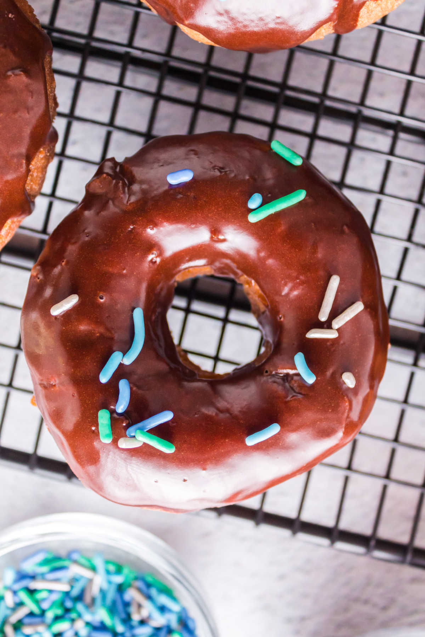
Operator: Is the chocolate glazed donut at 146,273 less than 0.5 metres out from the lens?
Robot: yes
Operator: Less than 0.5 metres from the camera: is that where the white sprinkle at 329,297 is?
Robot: yes
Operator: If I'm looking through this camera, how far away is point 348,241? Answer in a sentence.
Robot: From the look of it, point 348,241 is 0.194 metres from the camera.
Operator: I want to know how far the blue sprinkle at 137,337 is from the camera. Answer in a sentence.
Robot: The image puts the blue sprinkle at 137,337 at a depth of 0.191 metres.
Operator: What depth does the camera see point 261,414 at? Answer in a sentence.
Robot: From the viewpoint of this photo, point 261,414 is 0.193 metres away.
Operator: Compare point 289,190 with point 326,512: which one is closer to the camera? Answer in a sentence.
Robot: Looking at point 289,190 and point 326,512, the camera sits closer to point 289,190.
